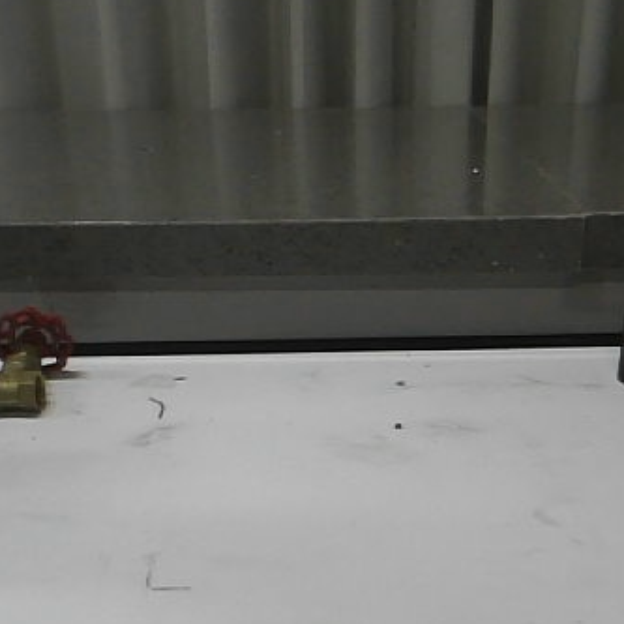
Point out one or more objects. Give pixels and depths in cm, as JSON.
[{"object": "grey stone countertop", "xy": [120, 193], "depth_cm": 125.5}, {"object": "brass valve red handwheel", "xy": [29, 341], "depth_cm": 59.8}]
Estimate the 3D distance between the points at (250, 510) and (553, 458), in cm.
17.0
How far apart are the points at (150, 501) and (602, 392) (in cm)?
29.4
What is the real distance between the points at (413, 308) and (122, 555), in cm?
31.3
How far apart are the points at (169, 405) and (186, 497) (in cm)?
12.2
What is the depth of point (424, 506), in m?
0.464
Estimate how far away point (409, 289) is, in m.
0.655
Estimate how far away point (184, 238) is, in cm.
61.9
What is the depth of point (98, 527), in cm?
44.9
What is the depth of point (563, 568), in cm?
41.1
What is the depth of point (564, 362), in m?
0.633
